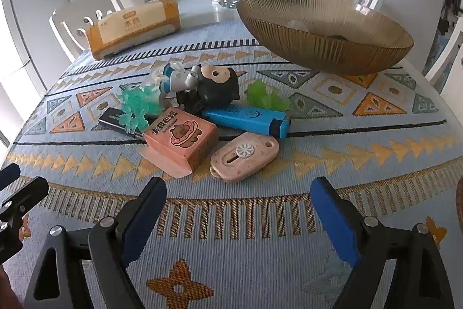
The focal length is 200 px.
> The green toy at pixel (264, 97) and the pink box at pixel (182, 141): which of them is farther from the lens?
The green toy is farther.
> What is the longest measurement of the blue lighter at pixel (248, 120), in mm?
Estimated 75 mm.
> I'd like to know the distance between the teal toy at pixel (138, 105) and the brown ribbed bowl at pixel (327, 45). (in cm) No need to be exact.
They're about 18 cm apart.
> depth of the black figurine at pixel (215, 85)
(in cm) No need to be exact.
That's 16 cm.
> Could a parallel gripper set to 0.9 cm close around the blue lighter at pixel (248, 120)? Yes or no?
No
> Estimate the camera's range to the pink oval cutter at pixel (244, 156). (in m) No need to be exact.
It's 0.15 m away.
